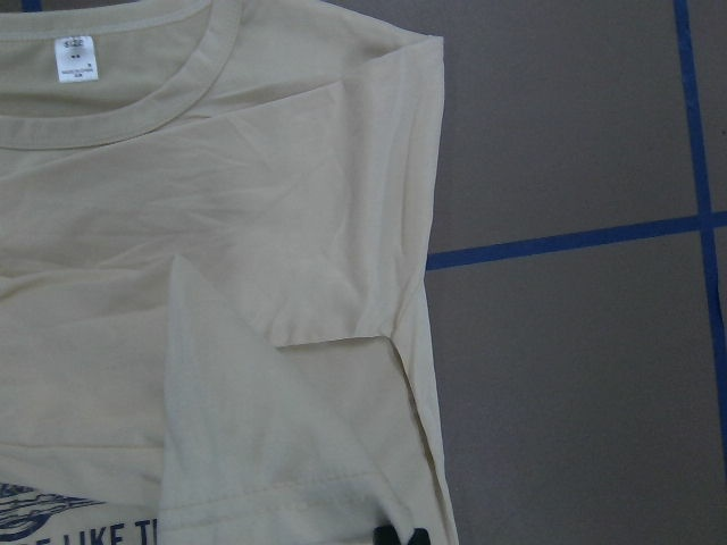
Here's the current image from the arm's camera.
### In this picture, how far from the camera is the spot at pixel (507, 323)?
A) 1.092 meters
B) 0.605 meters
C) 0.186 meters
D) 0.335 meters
D) 0.335 meters

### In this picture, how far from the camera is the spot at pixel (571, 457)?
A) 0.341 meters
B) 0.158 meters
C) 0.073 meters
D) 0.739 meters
A) 0.341 meters

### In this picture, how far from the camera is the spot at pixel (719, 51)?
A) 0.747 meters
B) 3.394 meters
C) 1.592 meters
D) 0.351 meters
D) 0.351 meters

